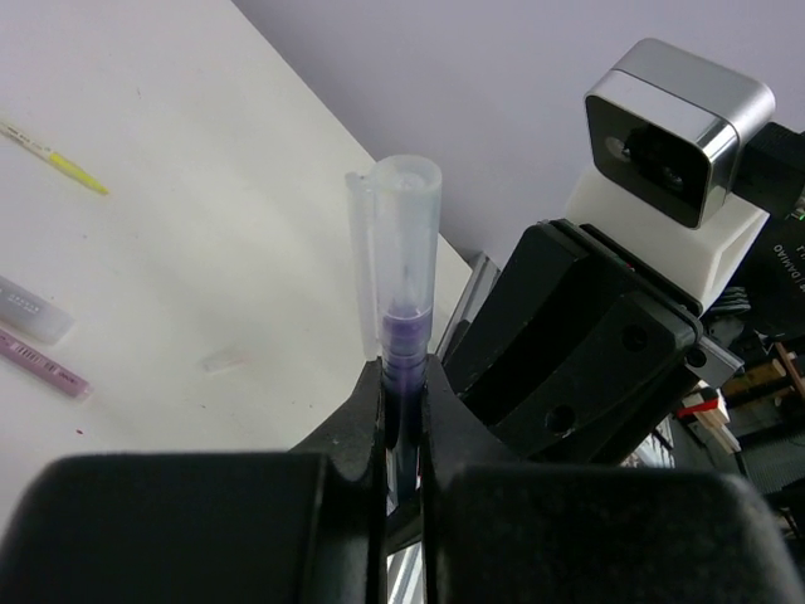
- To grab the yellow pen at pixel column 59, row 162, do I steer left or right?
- left
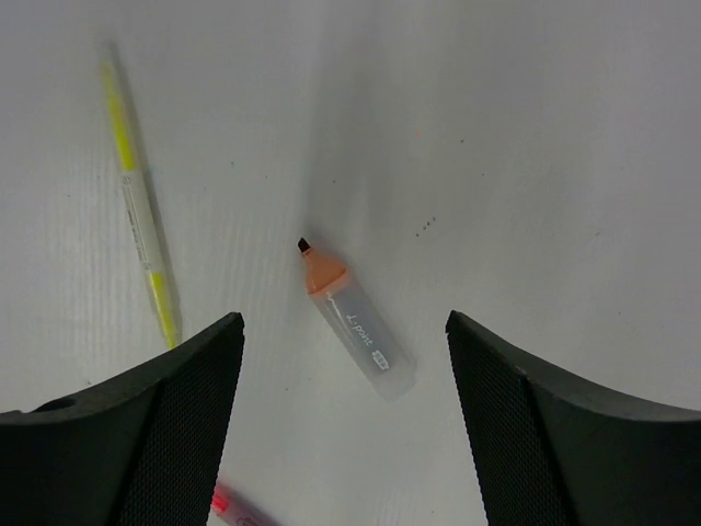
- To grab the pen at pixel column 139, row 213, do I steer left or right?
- left
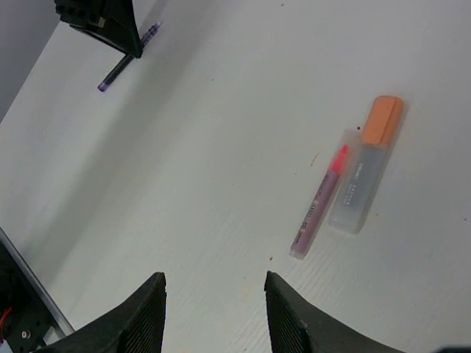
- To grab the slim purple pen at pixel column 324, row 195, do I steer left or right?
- right
